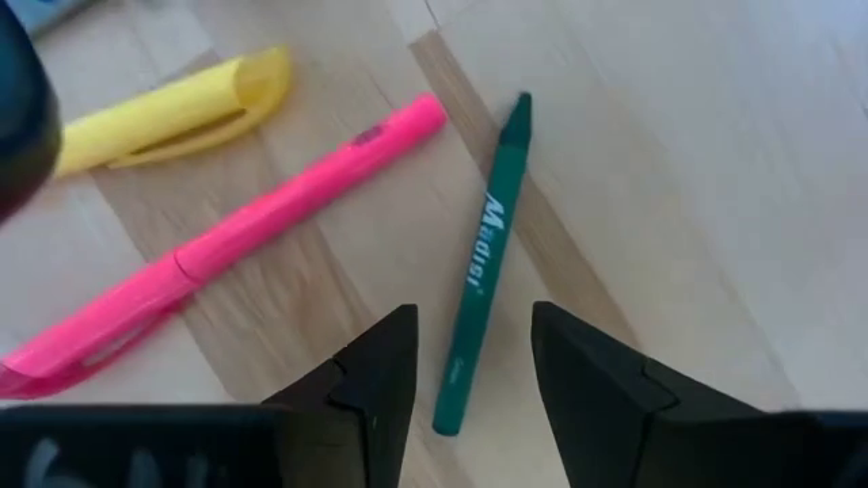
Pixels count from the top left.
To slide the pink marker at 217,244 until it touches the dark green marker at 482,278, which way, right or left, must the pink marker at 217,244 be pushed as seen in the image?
right

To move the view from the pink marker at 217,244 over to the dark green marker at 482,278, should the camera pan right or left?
right

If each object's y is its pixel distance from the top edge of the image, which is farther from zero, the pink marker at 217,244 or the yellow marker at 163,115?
the pink marker

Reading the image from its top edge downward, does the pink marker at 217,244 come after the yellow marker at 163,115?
yes

